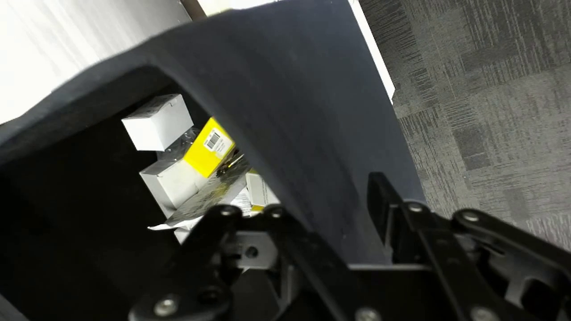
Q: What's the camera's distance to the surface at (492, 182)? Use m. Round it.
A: 1.35 metres
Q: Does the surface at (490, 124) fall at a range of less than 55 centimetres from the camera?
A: no
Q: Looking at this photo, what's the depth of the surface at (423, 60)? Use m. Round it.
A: 1.21 metres
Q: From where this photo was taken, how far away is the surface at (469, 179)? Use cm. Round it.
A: 138 centimetres
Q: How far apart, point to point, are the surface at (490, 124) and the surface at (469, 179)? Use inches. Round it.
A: 10 inches
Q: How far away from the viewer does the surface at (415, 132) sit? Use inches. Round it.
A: 54 inches
